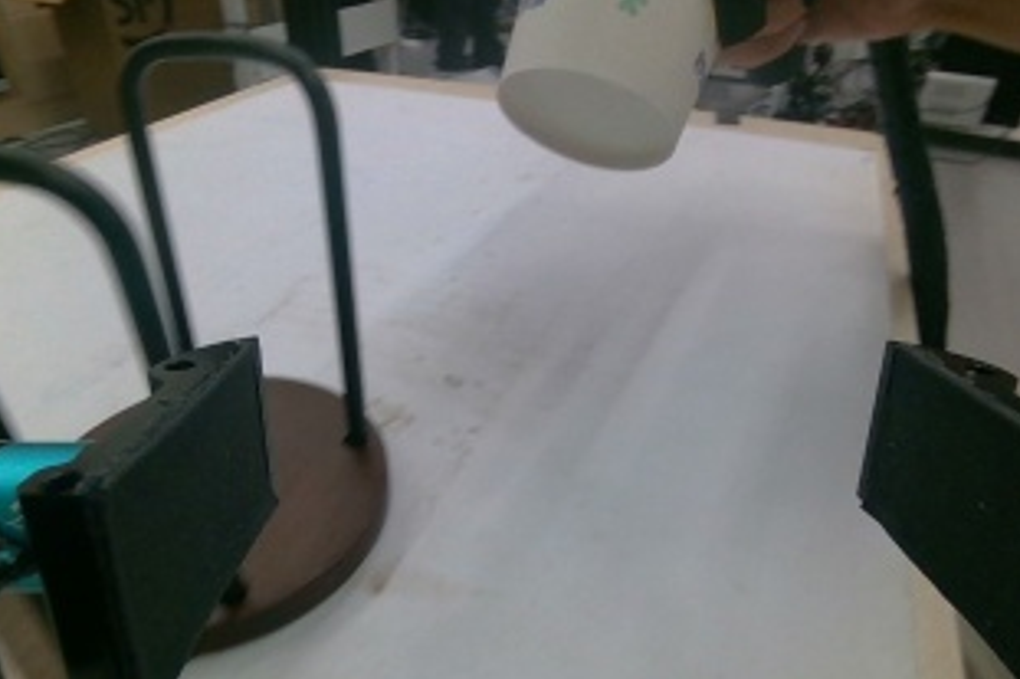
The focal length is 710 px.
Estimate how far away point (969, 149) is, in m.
2.501
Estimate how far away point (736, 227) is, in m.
0.413
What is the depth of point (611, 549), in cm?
21.3
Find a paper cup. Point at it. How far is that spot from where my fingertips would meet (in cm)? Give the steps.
Where the fingertips would meet: at (562, 414), depth ≈ 11.4 cm
Paper cup: at (614, 47), depth ≈ 17.7 cm
Ahead = object depth - fingertip depth = 17.7 - 11.4 = 6.3 cm
Right of the fingertips ≈ 1.8 cm
Down from the fingertips ≈ -8.7 cm
Distance = √(ahead² + right² + down²) = √(6.3² + 1.8² + (-8.7)²) = 10.9 cm
